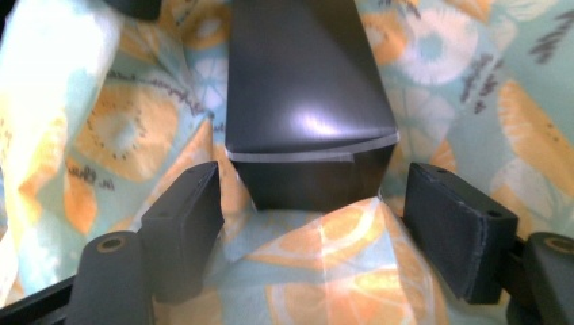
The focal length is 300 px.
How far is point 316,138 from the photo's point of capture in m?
0.080

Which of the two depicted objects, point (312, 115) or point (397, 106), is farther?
point (397, 106)

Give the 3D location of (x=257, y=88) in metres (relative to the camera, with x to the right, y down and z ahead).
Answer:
(-0.008, -0.020, 0.079)

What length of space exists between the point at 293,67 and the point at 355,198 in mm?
43

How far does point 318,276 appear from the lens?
82 mm

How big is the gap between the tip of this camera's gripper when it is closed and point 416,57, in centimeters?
10.0

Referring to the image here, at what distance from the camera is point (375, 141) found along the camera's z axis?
8.2cm

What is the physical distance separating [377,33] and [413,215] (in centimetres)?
12.3

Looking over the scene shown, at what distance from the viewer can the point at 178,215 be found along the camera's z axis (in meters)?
0.066

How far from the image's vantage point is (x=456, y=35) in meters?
0.155

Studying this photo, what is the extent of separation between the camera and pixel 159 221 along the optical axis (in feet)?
0.212

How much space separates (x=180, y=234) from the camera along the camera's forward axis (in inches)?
2.57

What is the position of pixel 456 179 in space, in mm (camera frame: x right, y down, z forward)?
(48, 5, 83)

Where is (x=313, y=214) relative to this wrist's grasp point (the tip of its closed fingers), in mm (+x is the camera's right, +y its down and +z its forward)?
(0, 11, -17)

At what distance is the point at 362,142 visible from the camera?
0.272 feet

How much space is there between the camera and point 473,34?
0.494ft

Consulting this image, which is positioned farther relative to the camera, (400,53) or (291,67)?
(400,53)

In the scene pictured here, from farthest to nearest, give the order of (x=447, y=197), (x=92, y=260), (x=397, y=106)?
(x=397, y=106)
(x=447, y=197)
(x=92, y=260)

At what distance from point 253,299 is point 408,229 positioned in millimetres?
52

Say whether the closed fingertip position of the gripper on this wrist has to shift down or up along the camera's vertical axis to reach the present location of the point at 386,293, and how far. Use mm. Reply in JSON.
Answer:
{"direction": "down", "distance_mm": 28}

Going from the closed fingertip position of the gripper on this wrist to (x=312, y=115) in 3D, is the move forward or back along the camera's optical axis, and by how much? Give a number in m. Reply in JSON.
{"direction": "back", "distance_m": 0.039}

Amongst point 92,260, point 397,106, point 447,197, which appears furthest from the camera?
point 397,106

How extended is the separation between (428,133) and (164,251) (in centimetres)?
12.6

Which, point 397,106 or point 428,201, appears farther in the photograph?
point 397,106

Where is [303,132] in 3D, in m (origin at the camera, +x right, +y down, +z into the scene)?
(0.005, -0.008, 0.076)

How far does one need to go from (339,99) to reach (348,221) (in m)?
0.037

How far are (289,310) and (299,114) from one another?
52 millimetres
